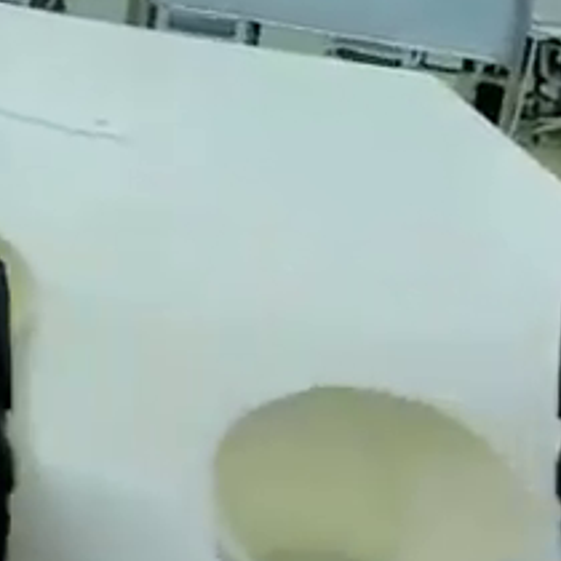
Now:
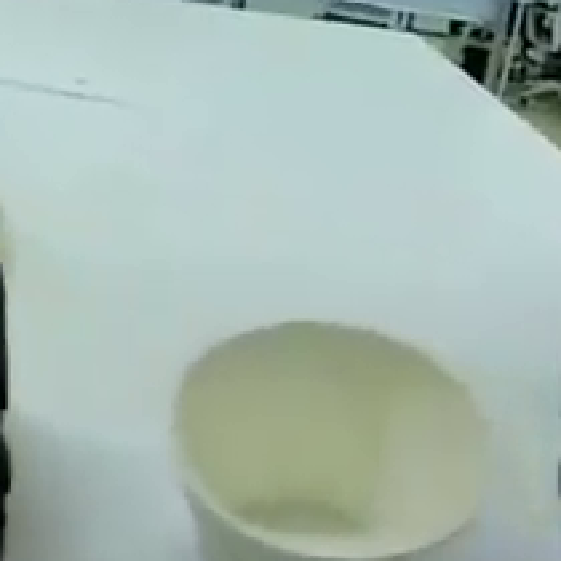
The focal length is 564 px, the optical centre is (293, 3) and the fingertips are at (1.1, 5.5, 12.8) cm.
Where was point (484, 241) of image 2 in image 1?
[500, 288]
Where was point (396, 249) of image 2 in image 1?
[412, 296]
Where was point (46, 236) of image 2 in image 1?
[62, 279]
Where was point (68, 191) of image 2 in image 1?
[84, 233]
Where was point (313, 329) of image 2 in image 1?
[347, 395]
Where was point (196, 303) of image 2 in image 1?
[214, 351]
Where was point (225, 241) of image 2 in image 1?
[242, 288]
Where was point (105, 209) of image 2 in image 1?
[122, 254]
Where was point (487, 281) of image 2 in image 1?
[502, 328]
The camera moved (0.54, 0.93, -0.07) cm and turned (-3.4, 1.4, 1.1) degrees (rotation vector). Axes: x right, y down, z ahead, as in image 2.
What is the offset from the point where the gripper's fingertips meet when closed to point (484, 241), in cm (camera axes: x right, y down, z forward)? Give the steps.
Same point in image 1: (500, 288)
Lens distortion: too large to triangulate
Estimated depth ≈ 34.0 cm
Right of the camera ≈ 12.9 cm
Down from the camera ≈ 16.0 cm
From the fingertips = (right, down, depth) − fingertips = (12.9, 16.0, 34.0) − (1.1, 5.5, 12.8) = (11.8, 10.5, 21.2) cm
Between the fingers? no
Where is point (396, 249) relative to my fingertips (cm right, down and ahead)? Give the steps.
Same point in image 1: (412, 296)
Lens distortion: too large to triangulate
Estimated depth ≈ 32.2 cm
Right of the camera ≈ 6.4 cm
Down from the camera ≈ 15.3 cm
From the fingertips = (right, down, depth) − fingertips = (6.4, 15.3, 32.2) − (1.1, 5.5, 12.8) = (5.3, 9.8, 19.4) cm
Between the fingers? no
